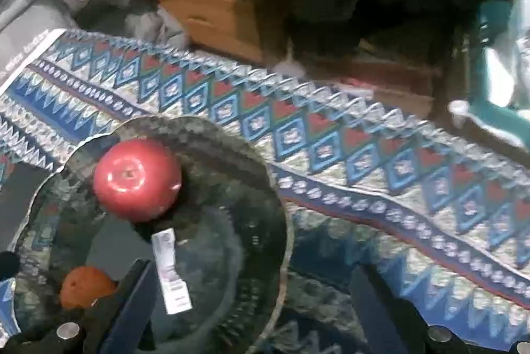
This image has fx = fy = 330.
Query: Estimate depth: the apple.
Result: 246 millimetres
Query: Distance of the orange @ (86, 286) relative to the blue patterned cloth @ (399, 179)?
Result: 256 millimetres
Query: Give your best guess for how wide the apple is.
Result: 72 millimetres
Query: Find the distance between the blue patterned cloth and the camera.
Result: 239 millimetres
